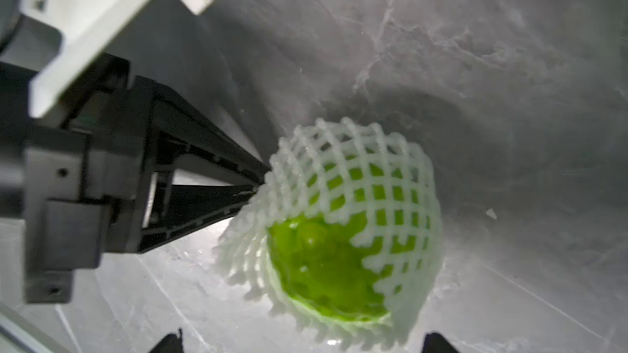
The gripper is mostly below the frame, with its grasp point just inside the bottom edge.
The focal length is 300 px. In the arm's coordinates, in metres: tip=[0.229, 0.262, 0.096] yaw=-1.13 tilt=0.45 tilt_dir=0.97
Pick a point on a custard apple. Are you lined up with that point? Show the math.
Custard apple: at (319, 266)
Where the gripper would land: (330, 258)
Error right in the picture ≈ 0.004 m
Error up in the picture ≈ 0.020 m (measured in the arm's xy plane; from this camera angle, the point appears below the landing spot)
Picture right, in the arm's axes = (cos(yaw), sin(yaw)) = (cos(-1.13), sin(-1.13)) = (0.427, -0.904)
Picture up, in the arm's axes = (-sin(yaw), cos(yaw)) = (0.904, 0.427)
Move = error right * picture right + error up * picture up = 0.004 * (0.427, -0.904) + 0.020 * (0.904, 0.427) = (0.020, 0.005) m
New position = tip + move = (0.229, 0.262) + (0.020, 0.005) = (0.249, 0.267) m
Distance to move = sqrt(0.020^2 + 0.005^2) = 0.021 m
Lined up (within 0.02 m)? 0.021 >= 0.02, so no
